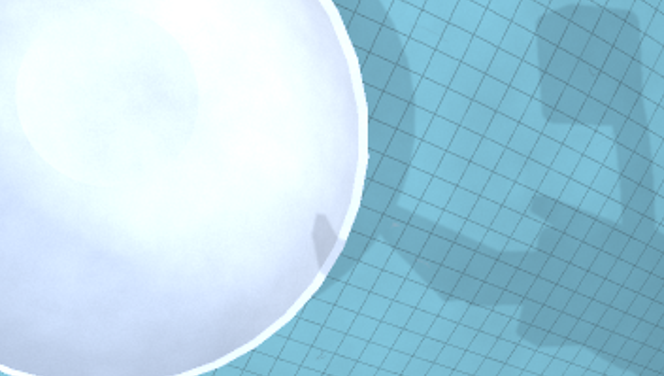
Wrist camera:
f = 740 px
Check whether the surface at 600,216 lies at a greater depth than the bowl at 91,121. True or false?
true
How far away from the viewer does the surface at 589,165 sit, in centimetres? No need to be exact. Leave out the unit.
31
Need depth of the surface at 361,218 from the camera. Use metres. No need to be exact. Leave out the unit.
0.30
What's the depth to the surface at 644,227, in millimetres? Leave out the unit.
323
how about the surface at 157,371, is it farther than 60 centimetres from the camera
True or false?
false
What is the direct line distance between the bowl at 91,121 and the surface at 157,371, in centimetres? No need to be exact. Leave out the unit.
10
